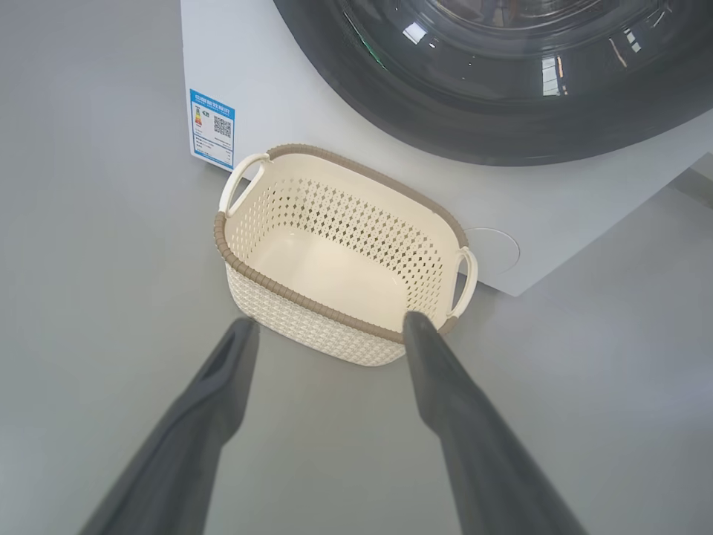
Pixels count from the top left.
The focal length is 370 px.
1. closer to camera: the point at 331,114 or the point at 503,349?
That would be the point at 331,114.
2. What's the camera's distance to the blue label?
That's 48.1 centimeters.
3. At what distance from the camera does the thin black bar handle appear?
I don't see any thin black bar handle in this image.
